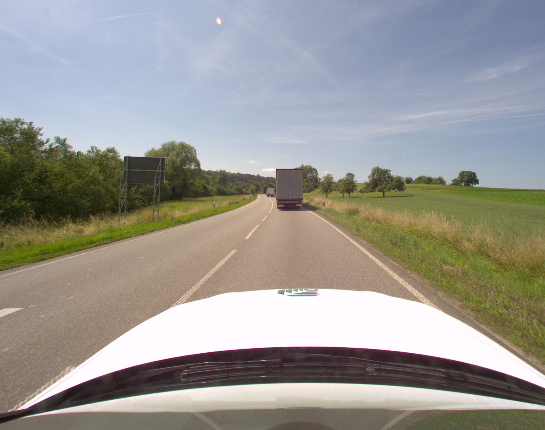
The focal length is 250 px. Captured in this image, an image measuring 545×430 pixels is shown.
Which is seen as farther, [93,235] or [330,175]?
[330,175]

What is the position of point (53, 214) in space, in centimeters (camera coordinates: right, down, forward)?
(-1340, -11, 1706)

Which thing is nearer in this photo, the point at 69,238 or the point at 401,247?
the point at 401,247

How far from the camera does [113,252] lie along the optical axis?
7.56m

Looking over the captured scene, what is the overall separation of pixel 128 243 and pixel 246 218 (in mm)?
8768

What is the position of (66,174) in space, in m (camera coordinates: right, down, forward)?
(-14.44, -2.89, 19.17)

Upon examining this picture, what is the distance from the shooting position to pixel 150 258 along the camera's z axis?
6.62m

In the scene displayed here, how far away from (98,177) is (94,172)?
2.19 feet

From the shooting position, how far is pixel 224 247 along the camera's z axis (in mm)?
7646

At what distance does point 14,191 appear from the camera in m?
16.2

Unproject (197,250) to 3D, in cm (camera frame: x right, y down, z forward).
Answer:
(-203, 95, 736)

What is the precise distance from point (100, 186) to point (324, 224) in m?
20.5

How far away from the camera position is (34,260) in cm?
676

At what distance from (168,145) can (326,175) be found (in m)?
39.0

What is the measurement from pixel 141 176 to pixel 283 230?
31.9 feet

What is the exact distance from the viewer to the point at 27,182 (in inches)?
642

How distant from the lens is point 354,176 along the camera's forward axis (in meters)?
60.6

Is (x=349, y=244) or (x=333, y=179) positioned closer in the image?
(x=349, y=244)

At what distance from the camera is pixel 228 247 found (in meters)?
7.62

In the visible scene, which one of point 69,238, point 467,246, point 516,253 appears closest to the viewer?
point 516,253

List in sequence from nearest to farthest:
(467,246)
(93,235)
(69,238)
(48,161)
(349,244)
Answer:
1. (467,246)
2. (349,244)
3. (69,238)
4. (93,235)
5. (48,161)

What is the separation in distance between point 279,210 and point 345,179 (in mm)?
39230

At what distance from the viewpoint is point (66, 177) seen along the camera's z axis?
17370mm
